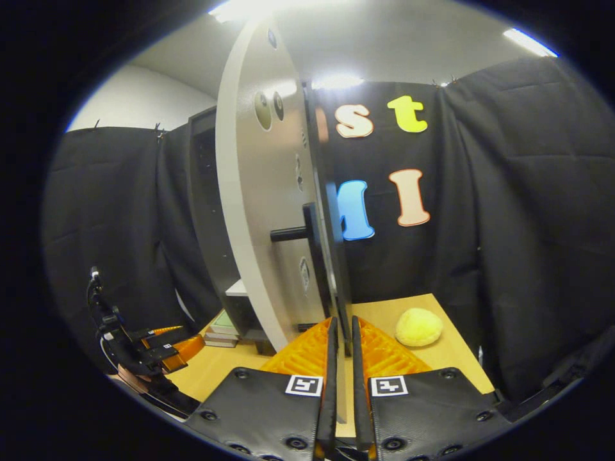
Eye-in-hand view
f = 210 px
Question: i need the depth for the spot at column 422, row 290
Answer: It's about 91.9 cm away.

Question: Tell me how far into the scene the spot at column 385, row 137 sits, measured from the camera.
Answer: About 89.1 cm.

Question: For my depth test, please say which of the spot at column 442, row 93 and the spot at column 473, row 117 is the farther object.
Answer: The spot at column 442, row 93 is further away.

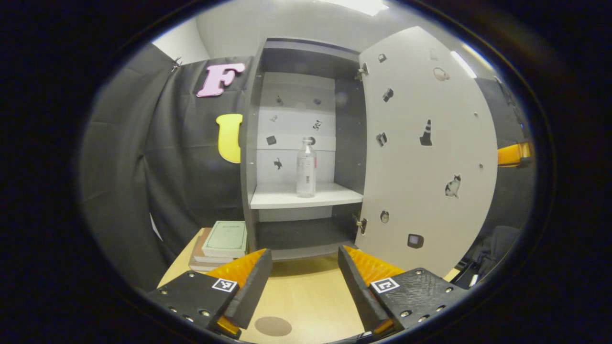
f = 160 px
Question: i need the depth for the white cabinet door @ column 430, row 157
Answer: It's about 24.3 cm away.

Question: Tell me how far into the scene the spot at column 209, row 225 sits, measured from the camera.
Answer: About 78.2 cm.

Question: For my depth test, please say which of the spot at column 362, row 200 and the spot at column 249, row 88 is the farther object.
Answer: The spot at column 362, row 200 is further away.

